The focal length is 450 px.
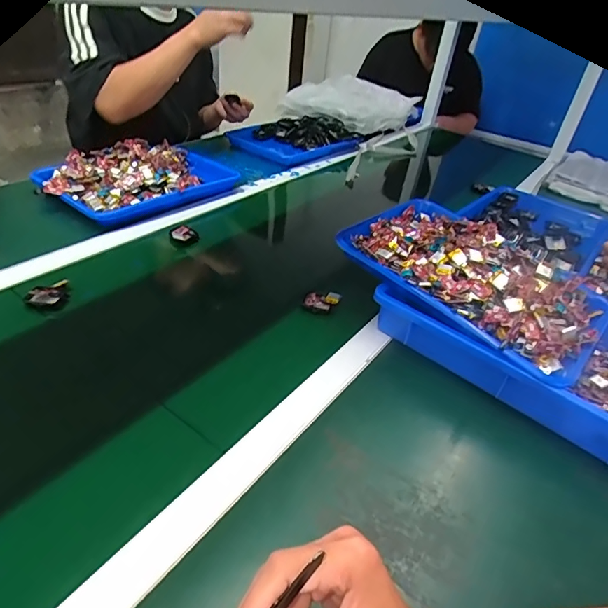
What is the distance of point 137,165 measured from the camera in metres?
0.846

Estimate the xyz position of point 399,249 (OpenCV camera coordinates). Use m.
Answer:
(0.128, -0.073, 0.605)

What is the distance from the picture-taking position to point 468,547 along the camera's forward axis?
39.5 cm

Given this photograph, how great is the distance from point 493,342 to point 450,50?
1.290 m

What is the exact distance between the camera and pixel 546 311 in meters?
0.542

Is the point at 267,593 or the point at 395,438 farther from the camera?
the point at 395,438

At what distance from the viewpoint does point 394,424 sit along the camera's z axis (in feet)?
1.616

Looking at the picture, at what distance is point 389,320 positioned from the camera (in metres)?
0.588

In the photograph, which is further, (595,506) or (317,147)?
(317,147)

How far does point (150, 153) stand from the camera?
0.858 meters

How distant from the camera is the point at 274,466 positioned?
41.9 cm

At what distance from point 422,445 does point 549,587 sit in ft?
0.506

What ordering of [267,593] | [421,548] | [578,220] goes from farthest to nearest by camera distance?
[578,220] > [421,548] > [267,593]

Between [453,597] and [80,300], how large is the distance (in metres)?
0.545

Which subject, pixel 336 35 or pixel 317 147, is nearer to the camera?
pixel 317 147

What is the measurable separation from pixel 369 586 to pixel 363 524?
0.476ft

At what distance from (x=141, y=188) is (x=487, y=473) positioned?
732 millimetres

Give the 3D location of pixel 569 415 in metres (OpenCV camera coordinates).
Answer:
(0.281, 0.118, 0.480)

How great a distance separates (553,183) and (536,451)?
2.927ft

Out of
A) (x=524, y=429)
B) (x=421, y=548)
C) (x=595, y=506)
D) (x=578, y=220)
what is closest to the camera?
(x=421, y=548)

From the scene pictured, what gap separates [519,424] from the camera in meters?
0.520

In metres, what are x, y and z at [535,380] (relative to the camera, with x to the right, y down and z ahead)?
(0.246, 0.082, 0.482)

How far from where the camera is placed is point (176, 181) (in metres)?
0.842
